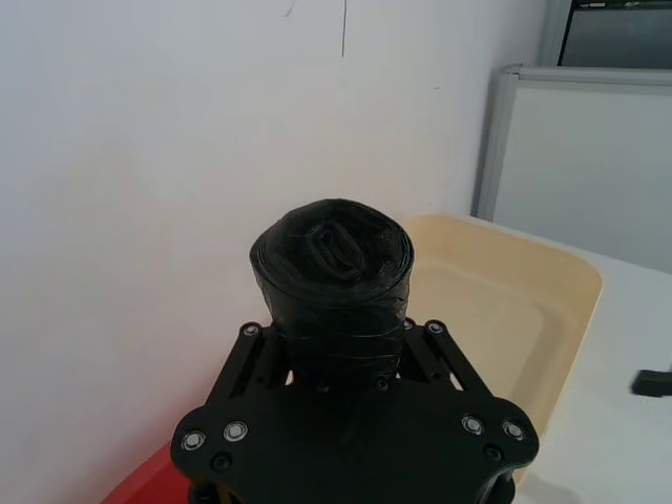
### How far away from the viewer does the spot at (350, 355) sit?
121 mm.

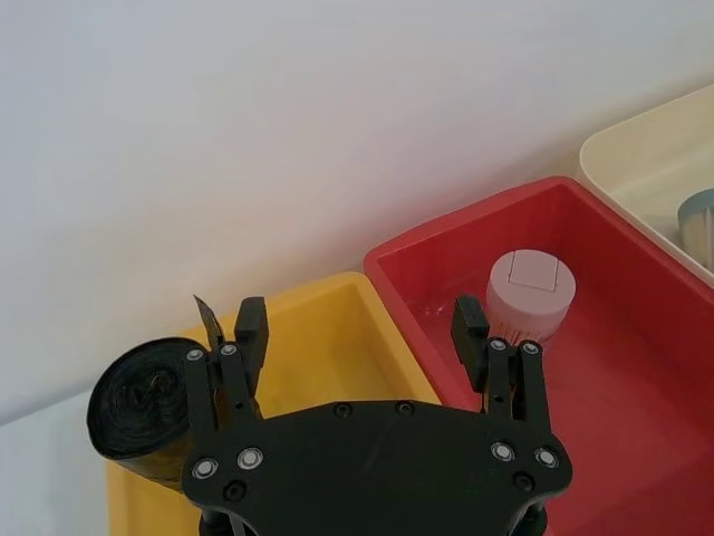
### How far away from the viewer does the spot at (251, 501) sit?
90 mm.

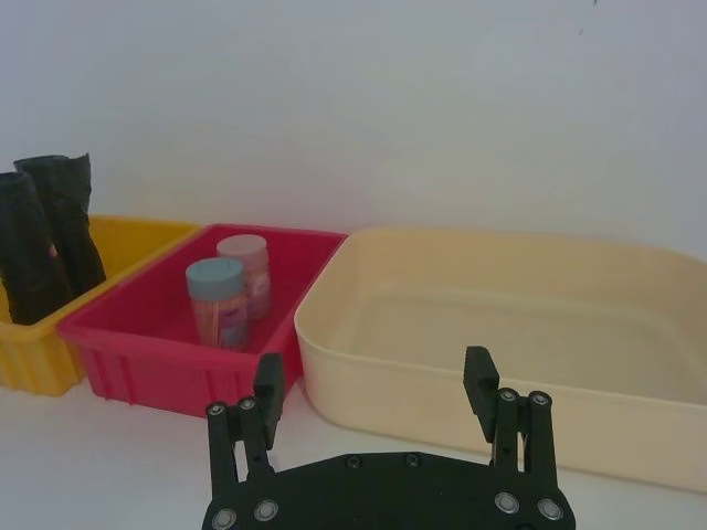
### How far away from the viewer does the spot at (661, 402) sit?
239 mm.

